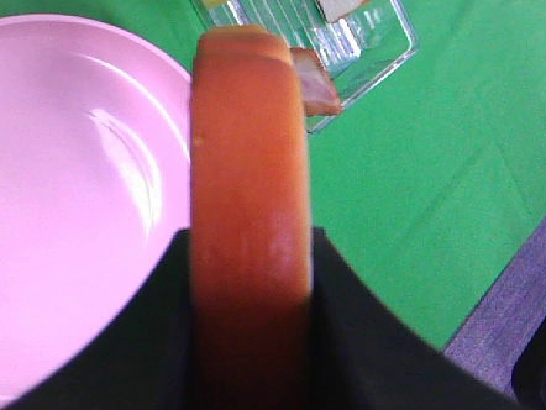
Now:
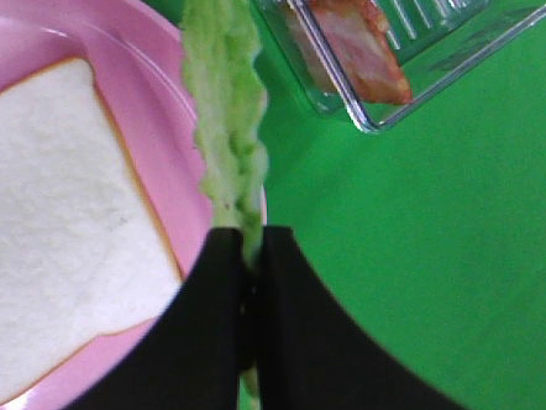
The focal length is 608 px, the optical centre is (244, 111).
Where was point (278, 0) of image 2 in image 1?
hidden
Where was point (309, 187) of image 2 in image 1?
hidden
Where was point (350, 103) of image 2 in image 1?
hidden
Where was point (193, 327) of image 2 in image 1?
on the gripper
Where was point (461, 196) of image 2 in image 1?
[350, 187]
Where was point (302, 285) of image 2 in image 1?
on the gripper
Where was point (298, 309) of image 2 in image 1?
on the gripper
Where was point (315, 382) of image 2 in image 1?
on the gripper
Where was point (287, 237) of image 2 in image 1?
on the gripper
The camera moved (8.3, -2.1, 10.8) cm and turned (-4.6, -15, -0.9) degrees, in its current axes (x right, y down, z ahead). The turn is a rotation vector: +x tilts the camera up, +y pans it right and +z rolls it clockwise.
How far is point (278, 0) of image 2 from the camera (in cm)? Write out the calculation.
Same point in image 1: hidden, so can't triangulate
Estimated depth ≈ 26.6 cm
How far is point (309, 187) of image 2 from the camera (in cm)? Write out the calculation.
Same point in image 1: hidden, so can't triangulate
Estimated depth ≈ 28.7 cm
